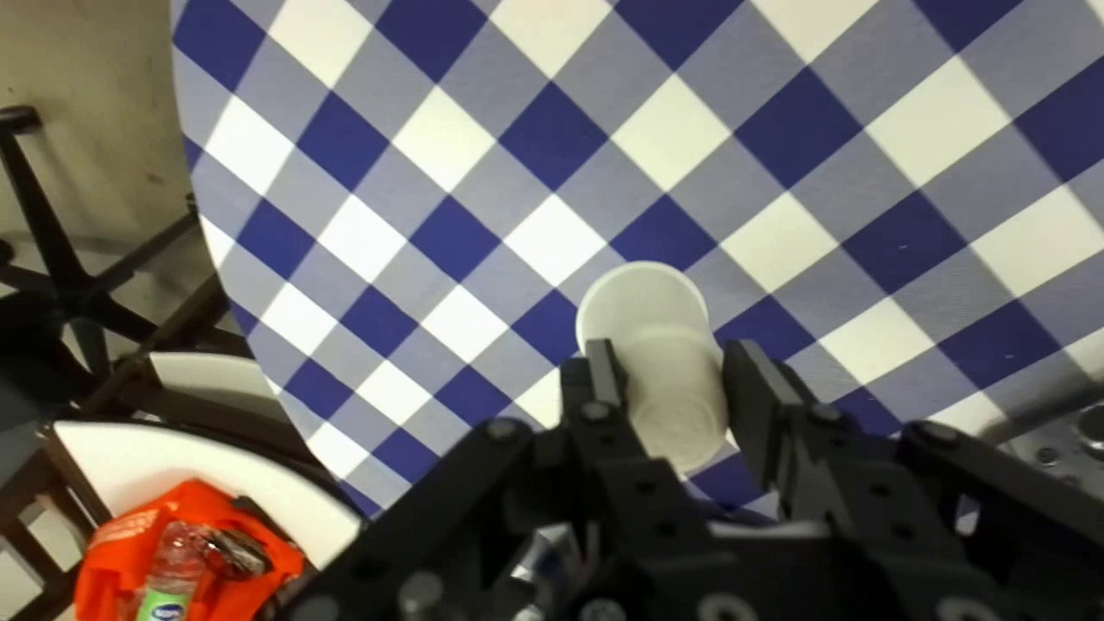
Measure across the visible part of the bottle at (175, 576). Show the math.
Physical size ≈ 7.5 cm
Endpoints: (150, 567), (196, 584)
Apparent size = sqrt((196 - 150)^2 + (584 - 567)^2) = 49 px
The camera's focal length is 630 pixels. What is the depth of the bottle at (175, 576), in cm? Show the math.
Depth = focal length * physical size / apparent size = 630 * 7.5 / 49 = 96.4 cm
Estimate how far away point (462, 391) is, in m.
0.440
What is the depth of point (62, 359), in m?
1.113
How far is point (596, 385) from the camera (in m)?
0.143
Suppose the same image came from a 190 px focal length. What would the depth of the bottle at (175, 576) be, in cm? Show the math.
Depth = focal length * physical size / apparent size = 190 * 7.5 / 49 = 29.1 cm
